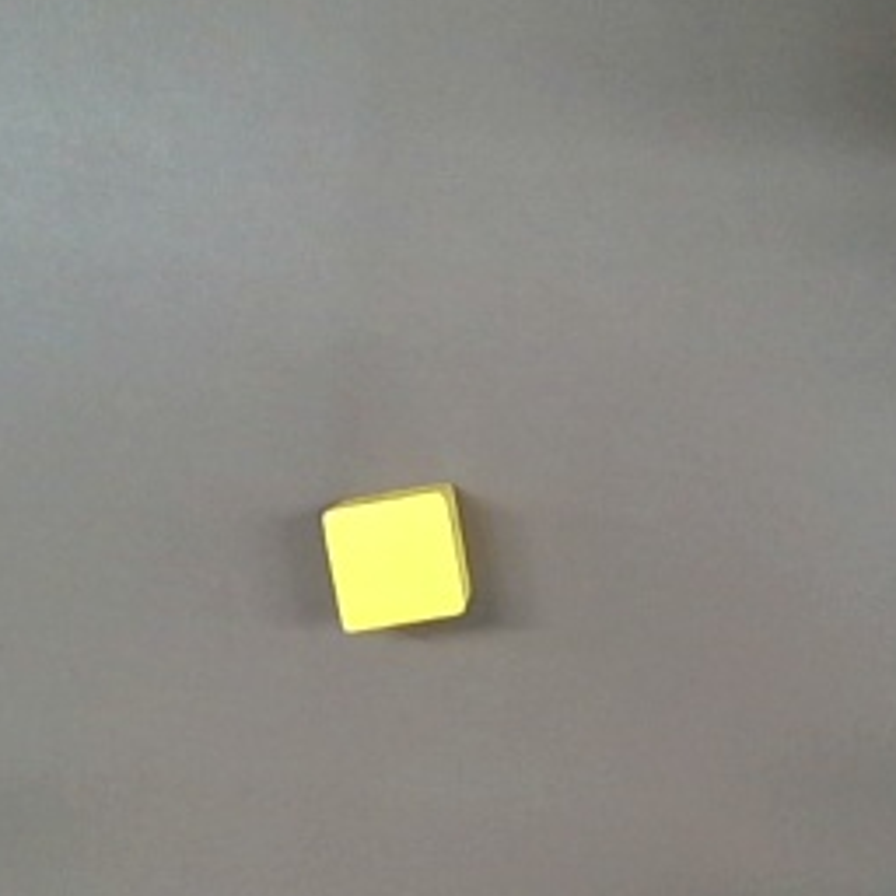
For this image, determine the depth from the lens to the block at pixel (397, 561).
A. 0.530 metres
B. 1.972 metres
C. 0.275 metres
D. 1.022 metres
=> A
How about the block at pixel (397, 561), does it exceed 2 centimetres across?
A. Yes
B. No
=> A
